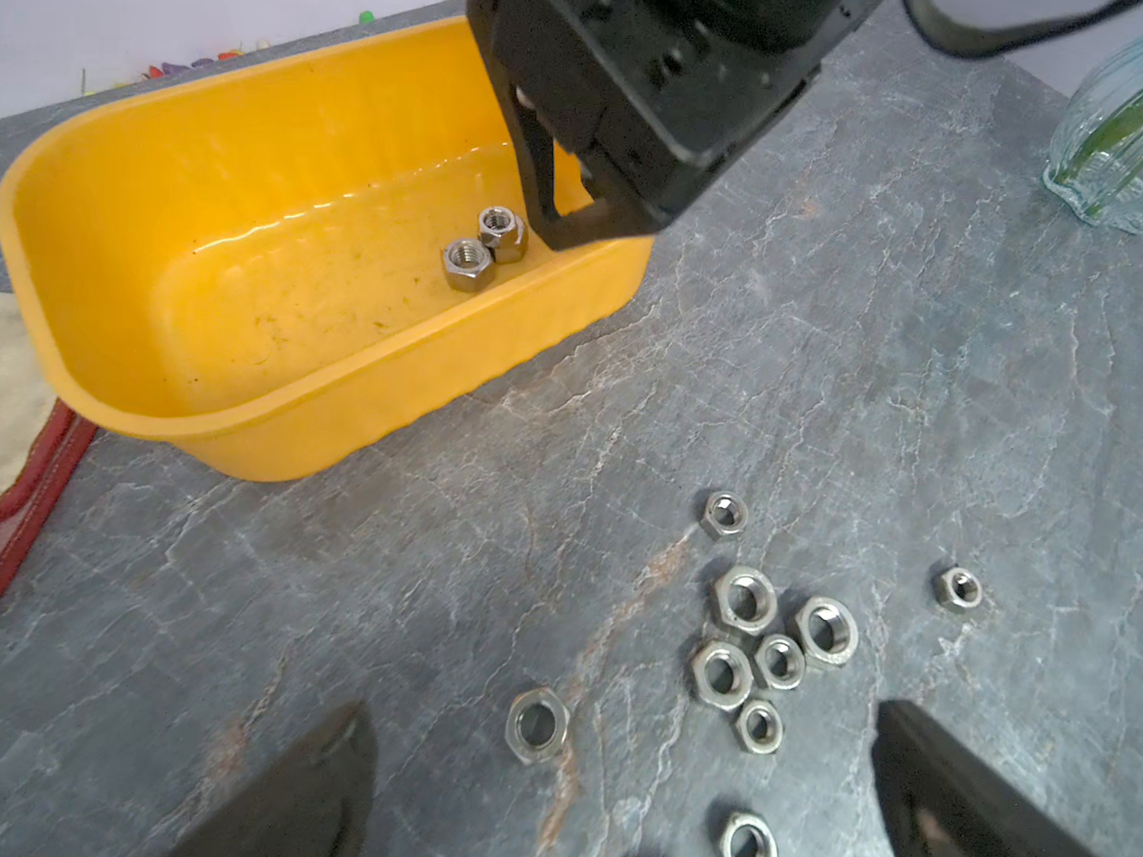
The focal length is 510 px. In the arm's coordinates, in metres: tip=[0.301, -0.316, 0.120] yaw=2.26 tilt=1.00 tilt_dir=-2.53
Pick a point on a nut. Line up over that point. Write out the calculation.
Nut: at (827, 631)
Going straight down, the gripper lands at: (586, 741)
Error right in the picture ≈ 0.099 m
Error up in the picture ≈ 0.038 m
Picture right, in the arm's axes = (cos(yaw), sin(yaw)) = (cos(2.26), sin(2.26)) = (-0.636, 0.772)
Picture up, in the arm's axes = (-sin(yaw), cos(yaw)) = (-0.772, -0.636)
Move = error right × picture right + error up × picture up = 0.099 × (-0.636, 0.772) + 0.038 × (-0.772, -0.636) = (-0.092, 0.052) m
Target = tip + move = (0.301, -0.316) + (-0.092, 0.052) = (0.209, -0.264) m
Distance to move = √((-0.092)² + 0.052²) = 0.106 m
Lined up to begin with (within 0.02 m)? 0.106 ≥ 0.02, so no
